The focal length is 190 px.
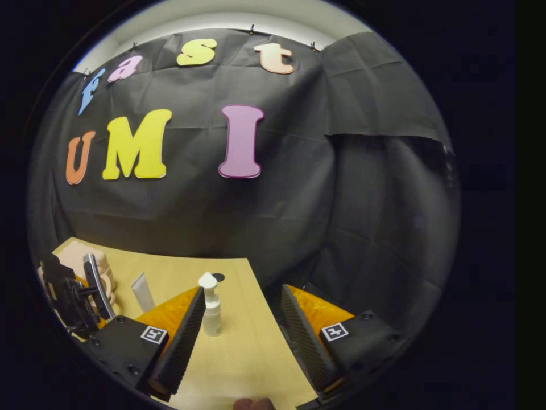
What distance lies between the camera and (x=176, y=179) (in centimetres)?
63.5

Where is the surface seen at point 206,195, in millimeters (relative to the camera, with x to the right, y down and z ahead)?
(-252, -45, 681)

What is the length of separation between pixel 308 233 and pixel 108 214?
0.925 metres

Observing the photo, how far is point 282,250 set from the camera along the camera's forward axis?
84.3 centimetres

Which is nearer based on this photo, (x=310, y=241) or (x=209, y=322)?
(x=209, y=322)

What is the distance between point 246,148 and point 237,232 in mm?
380

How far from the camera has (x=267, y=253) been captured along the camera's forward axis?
0.819m

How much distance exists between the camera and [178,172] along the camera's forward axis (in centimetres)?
63.4

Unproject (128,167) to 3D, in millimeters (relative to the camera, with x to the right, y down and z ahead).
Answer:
(-560, -193, 569)

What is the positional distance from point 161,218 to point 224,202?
0.871ft

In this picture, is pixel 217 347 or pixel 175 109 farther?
pixel 175 109

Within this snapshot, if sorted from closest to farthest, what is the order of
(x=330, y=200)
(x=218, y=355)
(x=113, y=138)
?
1. (x=218, y=355)
2. (x=113, y=138)
3. (x=330, y=200)

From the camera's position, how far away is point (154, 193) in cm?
62.2

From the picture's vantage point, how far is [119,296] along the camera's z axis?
1.130 feet

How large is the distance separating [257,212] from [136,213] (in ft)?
1.668

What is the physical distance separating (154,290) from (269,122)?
81.7 centimetres

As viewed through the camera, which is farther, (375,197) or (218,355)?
(375,197)

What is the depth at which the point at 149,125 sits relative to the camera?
0.558m

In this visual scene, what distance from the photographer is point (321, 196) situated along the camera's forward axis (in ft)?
2.786

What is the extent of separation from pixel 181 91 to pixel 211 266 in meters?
0.832

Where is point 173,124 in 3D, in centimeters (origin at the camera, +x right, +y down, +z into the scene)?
(-36.3, -36.9, 59.0)

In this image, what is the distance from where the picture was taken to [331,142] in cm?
83.6

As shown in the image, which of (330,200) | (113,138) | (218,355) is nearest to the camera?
(218,355)
